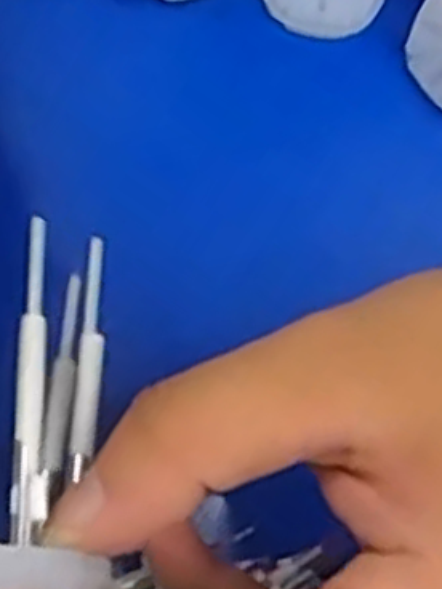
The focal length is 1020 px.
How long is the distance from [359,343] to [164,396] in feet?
0.125

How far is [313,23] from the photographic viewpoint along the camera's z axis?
30.6 cm

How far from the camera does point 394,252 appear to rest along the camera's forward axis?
32.7 centimetres

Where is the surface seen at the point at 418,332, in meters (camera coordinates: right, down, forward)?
(0.037, 0.007, 0.204)

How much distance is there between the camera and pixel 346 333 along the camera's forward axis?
199 millimetres

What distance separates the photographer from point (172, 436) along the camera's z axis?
18.6cm

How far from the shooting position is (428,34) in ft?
0.978

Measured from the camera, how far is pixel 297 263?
33.2cm

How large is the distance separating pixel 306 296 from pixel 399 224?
37 mm

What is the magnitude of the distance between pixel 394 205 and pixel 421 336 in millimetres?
131

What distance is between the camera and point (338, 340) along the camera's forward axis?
198mm

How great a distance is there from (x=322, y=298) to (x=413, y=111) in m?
0.066

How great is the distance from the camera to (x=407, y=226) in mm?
326

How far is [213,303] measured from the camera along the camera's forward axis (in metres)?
0.334

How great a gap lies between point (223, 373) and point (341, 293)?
0.471 ft

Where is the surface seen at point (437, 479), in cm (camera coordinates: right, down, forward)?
(3.5, 3.0, 17.9)

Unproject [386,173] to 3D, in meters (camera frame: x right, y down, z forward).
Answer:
(0.052, -0.039, 0.329)
